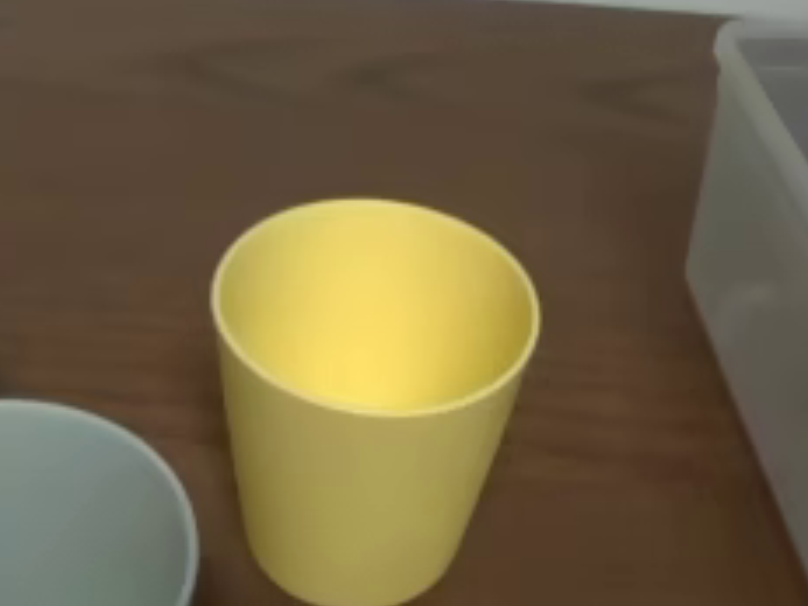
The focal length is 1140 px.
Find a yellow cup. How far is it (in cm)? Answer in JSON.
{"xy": [376, 306], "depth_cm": 30.2}
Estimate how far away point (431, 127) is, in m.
0.498
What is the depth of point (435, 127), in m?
0.498
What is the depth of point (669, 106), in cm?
54.4
